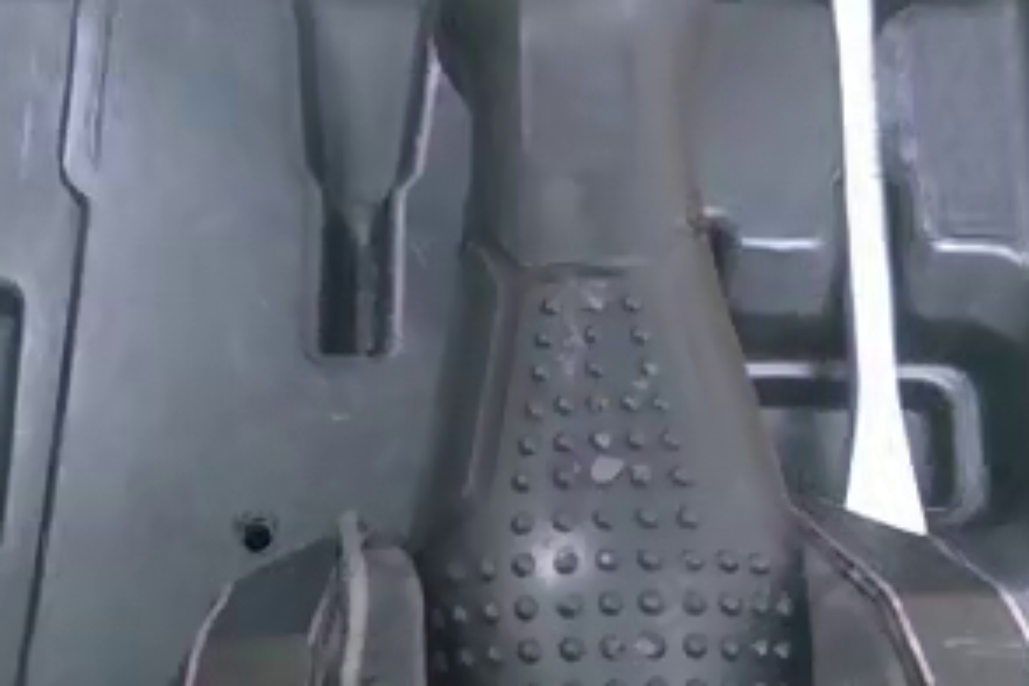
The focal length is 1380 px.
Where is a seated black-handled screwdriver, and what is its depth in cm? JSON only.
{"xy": [621, 680], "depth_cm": 7.8}
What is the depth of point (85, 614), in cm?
12.5
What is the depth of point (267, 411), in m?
0.13
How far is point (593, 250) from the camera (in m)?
0.09
